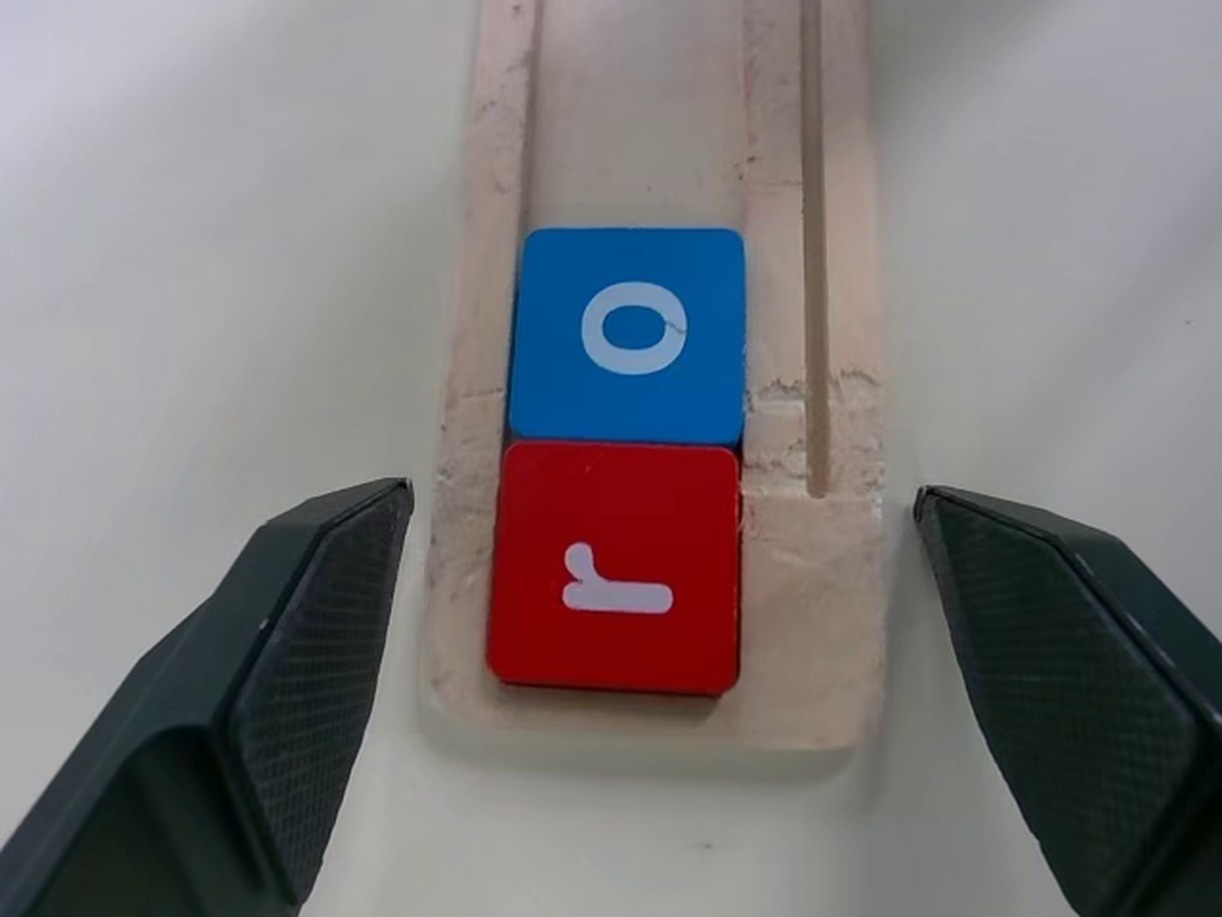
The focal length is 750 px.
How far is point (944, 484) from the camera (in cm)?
10.5
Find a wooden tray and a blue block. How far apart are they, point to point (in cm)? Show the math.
Wooden tray: pixel (625, 113), depth: about 12.1 cm
Blue block: pixel (631, 335), depth: about 10.2 cm
Offset across the image: about 4.0 cm
Depth offset = 12.1 - 10.2 = 1.9 cm
Straight-line distance = sqrt(offset across the image^2 + depth offset^2) = sqrt(4.0^2 + 1.9^2) = 4.4 cm
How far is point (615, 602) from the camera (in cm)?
9.2
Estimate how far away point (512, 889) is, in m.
0.095
